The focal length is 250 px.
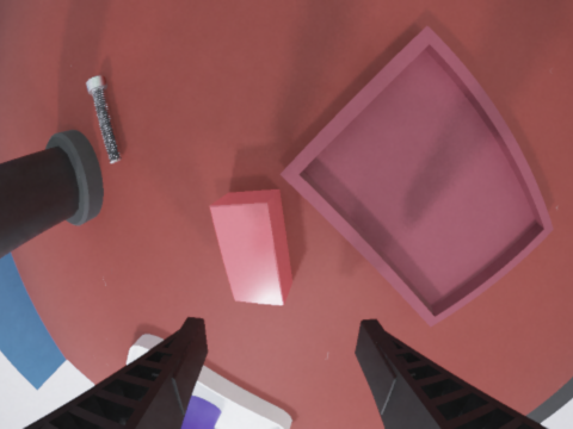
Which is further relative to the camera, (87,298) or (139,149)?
(87,298)

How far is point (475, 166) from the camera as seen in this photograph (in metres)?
0.105

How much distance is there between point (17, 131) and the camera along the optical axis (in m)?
0.194

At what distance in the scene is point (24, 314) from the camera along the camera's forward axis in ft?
1.405

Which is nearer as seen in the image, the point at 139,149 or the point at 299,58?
the point at 299,58

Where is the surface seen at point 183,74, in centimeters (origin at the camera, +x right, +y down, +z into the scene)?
(-6.1, -8.4, 12.6)

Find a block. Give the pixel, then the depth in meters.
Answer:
(253, 246), 0.129 meters

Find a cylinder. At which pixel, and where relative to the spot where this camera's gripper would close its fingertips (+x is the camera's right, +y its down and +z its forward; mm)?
[201,414], offset (-113, 218, 152)

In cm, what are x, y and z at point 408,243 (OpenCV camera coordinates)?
(6.9, 1.6, 13.1)

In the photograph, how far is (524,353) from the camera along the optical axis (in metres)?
0.140

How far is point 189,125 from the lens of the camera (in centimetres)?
13.8

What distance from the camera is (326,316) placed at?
168mm

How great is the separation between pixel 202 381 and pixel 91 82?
29.8 centimetres

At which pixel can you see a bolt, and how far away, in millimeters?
(103, 113), 138 millimeters

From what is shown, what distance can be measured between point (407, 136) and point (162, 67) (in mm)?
147

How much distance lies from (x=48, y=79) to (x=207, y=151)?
0.222 meters

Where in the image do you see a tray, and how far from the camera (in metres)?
[425,181], 0.116 metres

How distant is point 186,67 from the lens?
0.124 meters

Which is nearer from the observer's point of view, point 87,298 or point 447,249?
point 447,249

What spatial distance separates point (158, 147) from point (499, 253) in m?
0.230

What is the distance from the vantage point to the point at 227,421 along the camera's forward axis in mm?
305
